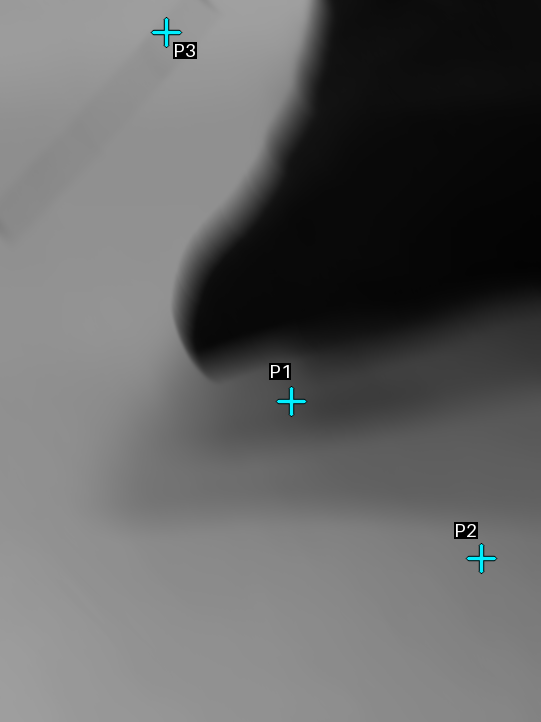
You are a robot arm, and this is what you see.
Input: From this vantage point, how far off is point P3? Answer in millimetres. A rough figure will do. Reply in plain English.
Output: Point P3 sits about 472 mm away.
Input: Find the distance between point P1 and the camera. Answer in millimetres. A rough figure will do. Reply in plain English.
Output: It's 222 mm away.
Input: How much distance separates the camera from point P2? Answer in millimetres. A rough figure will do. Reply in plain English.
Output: The camera is 172 mm from point P2.
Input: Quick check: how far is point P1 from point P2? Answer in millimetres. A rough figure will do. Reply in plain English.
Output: I'd say 64 mm.
